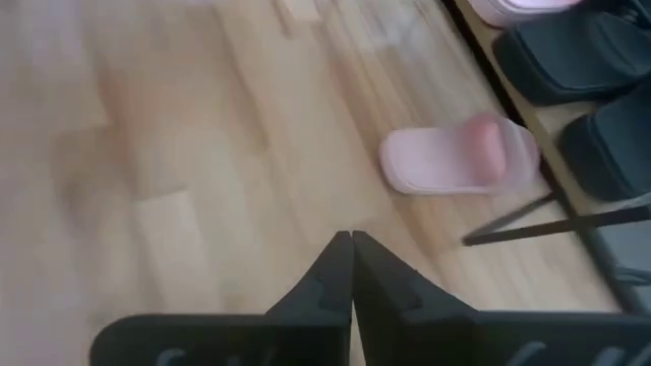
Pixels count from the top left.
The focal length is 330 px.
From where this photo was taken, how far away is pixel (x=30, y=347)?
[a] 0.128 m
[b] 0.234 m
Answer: b
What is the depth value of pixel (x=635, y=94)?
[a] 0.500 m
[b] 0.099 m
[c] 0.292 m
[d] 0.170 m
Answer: c
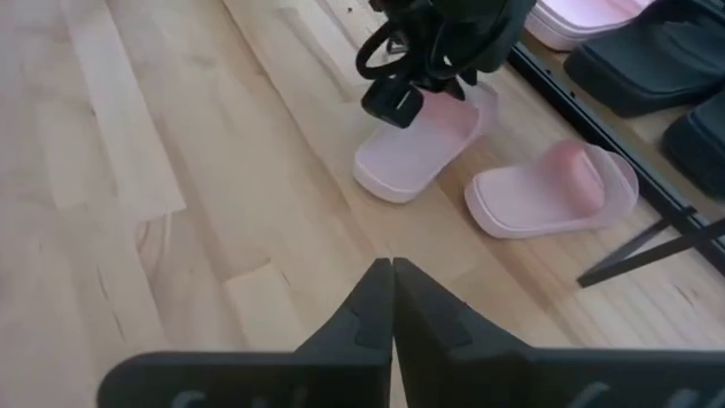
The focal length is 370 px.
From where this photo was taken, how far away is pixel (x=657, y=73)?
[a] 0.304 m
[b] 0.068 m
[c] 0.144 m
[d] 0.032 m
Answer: a
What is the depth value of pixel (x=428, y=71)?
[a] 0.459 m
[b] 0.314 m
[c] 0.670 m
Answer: b
